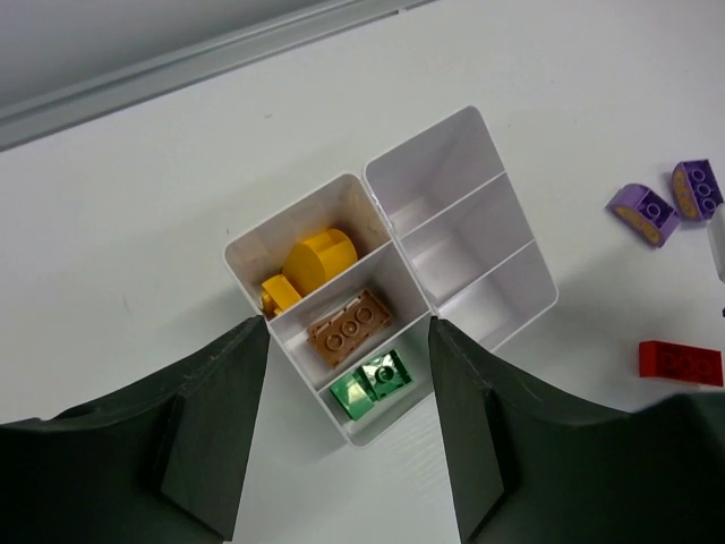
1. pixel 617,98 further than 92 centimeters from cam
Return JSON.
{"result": false}
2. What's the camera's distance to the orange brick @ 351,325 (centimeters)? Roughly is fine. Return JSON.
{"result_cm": 36}
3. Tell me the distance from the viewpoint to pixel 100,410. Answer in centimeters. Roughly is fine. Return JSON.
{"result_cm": 7}
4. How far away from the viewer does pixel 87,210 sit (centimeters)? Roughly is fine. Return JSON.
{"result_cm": 38}
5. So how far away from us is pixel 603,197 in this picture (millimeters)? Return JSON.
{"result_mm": 440}
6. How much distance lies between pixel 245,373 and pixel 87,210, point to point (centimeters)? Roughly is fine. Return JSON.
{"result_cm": 34}
